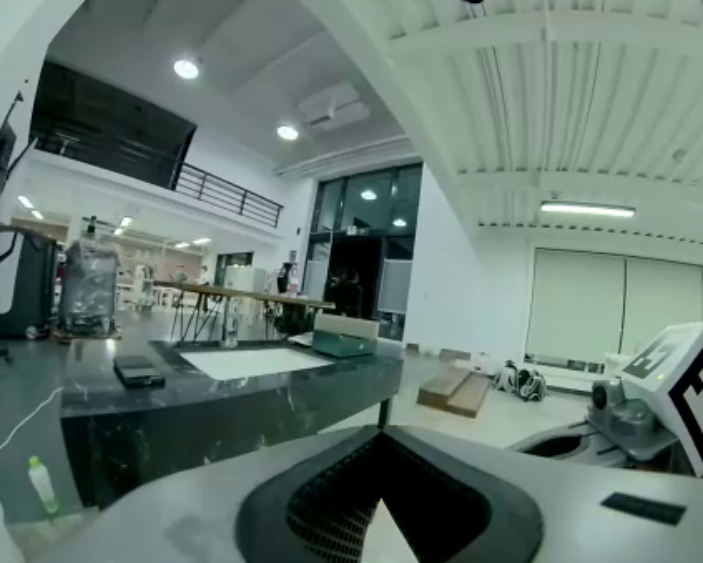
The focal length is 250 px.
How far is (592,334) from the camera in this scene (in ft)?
10.873

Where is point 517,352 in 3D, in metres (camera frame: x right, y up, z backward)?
(3.102, -1.308, -3.979)

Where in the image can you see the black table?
(255, 389)

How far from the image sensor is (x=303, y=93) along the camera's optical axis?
4528mm

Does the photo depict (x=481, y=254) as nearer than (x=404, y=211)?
Yes

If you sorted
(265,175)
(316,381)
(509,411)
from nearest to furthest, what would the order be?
(316,381) → (509,411) → (265,175)

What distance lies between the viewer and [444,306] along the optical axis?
15.949 ft

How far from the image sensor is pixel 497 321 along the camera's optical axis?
4276mm

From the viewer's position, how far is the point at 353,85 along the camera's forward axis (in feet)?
13.660

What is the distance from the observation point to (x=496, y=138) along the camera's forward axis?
2.296 metres

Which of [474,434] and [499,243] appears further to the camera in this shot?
[499,243]

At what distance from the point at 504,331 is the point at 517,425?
2.404 meters

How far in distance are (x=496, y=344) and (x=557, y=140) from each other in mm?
3597

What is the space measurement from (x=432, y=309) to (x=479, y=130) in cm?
352.1

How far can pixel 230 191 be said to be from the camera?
242.63 inches

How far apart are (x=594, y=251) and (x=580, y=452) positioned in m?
5.587

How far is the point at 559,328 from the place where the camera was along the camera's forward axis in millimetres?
3686

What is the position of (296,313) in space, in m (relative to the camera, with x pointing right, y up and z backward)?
(-0.699, -0.395, -3.148)
